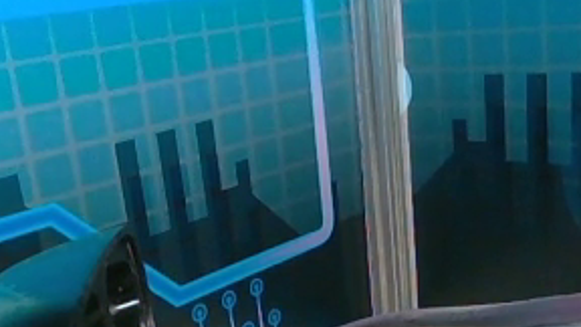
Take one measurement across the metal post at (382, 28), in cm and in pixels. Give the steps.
Actual size: about 5.1 cm
Edges: (353, 31), (403, 27)
Size in the image = sqrt((403 - 353)^2 + (31 - 27)^2) = 50 px
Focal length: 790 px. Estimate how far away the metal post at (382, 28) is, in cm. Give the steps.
Depth = focal length * actual size / size in the image = 790 * 5.1 / 50 = 80.6 cm
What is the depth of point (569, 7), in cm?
68.1
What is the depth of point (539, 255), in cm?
76.9
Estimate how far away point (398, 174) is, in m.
0.84
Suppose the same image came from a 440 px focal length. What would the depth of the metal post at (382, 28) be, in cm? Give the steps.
Depth = focal length * actual size / size in the image = 440 * 5.1 / 50 = 44.9 cm
